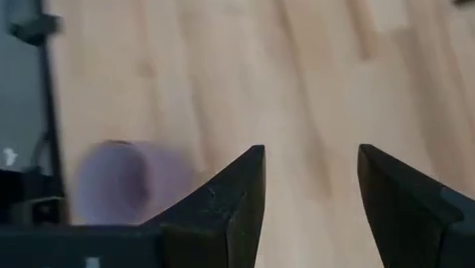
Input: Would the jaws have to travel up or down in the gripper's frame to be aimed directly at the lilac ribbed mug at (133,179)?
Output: In gripper coordinates, the vertical direction toward the lilac ribbed mug at (133,179) is down.
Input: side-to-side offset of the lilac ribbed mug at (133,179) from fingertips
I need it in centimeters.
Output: For the lilac ribbed mug at (133,179): 18.4 cm to the left.
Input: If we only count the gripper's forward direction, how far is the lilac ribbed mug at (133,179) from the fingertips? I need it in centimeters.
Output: 21.8 cm or so.
